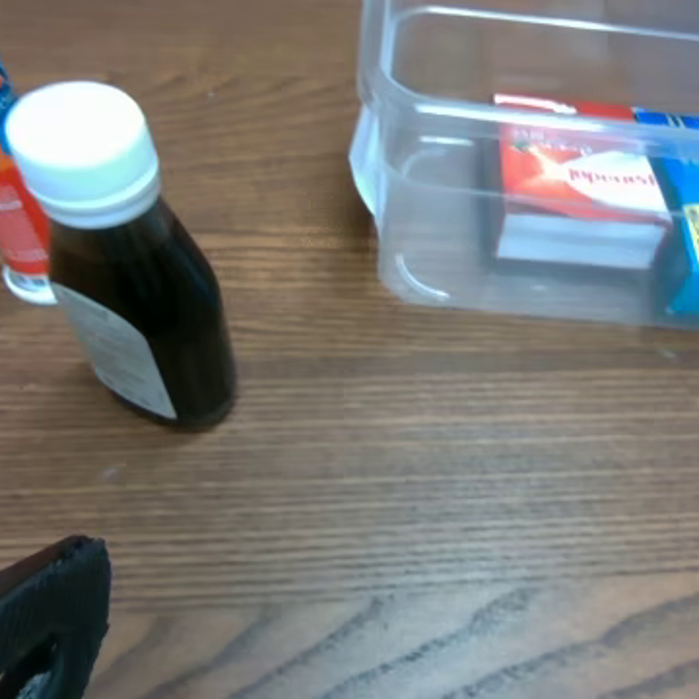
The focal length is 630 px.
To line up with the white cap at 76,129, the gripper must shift left.
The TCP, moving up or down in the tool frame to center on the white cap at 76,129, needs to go 5.6 cm up.
